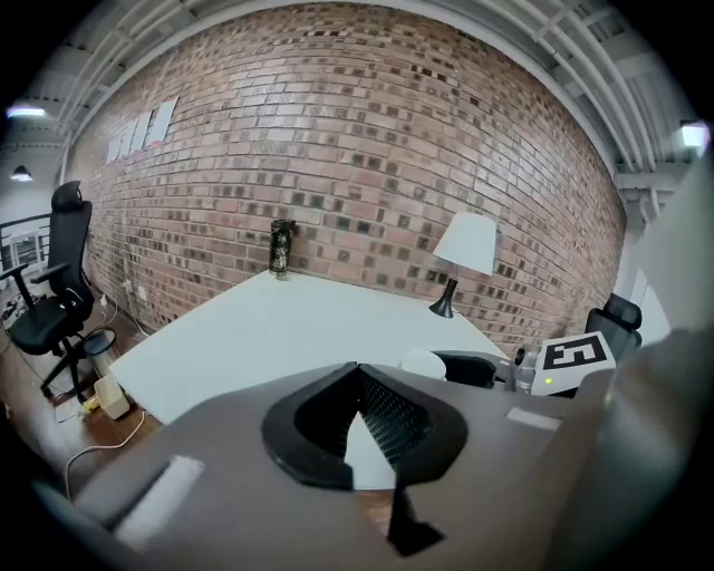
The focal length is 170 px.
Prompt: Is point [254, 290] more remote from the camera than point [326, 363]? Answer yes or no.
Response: Yes

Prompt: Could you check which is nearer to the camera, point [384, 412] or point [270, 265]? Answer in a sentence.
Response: Point [384, 412] is closer to the camera.

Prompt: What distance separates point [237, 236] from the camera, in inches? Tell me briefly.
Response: 24.5 in from the camera.

